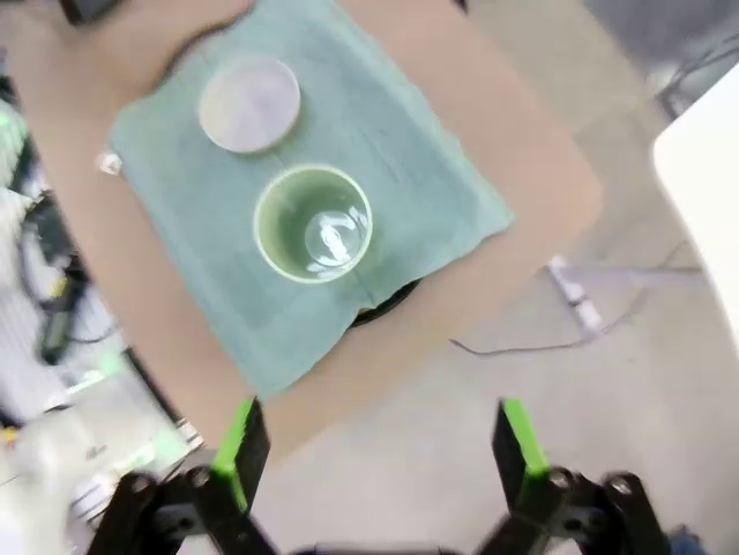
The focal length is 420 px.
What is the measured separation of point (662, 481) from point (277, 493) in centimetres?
156.5

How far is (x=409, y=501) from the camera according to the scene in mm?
1357

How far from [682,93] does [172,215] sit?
1.88m

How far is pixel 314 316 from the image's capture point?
17.98 inches

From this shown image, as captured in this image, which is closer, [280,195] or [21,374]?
[280,195]

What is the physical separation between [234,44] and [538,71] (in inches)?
49.16

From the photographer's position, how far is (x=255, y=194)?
1.510 ft

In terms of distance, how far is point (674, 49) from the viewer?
4.134 ft

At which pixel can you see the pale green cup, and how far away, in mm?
(313, 223), 460 mm

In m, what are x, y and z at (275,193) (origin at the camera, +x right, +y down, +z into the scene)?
(-0.079, -0.074, 0.318)

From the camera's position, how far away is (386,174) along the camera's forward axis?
1.493 ft

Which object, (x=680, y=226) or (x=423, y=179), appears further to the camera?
(x=680, y=226)

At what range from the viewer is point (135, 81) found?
1.519 ft

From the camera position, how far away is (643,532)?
68 millimetres

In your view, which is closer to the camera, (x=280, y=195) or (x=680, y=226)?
(x=280, y=195)

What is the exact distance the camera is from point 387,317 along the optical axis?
1.539ft

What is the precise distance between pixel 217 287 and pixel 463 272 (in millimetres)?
278

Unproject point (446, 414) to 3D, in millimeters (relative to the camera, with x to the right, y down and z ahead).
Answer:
(238, 426, 1349)
